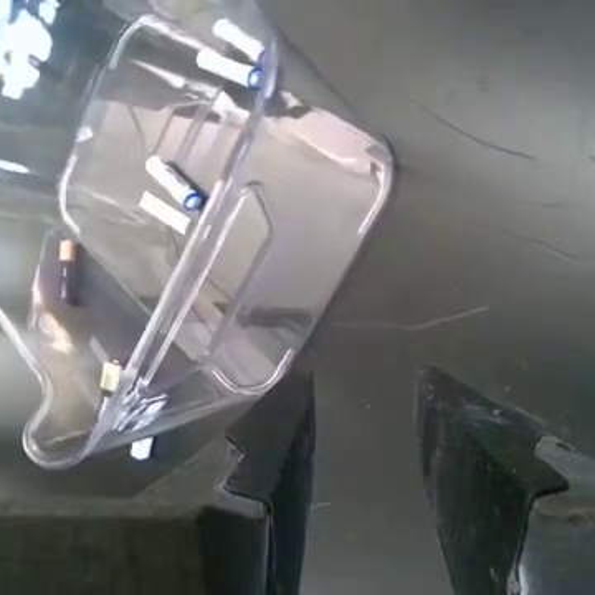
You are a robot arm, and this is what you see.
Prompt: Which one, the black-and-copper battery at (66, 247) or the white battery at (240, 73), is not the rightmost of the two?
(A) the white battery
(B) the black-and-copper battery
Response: B

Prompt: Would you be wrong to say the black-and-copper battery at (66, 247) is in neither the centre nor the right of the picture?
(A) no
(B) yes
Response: A

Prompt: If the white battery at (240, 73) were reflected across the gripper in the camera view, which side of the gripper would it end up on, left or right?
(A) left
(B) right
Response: B

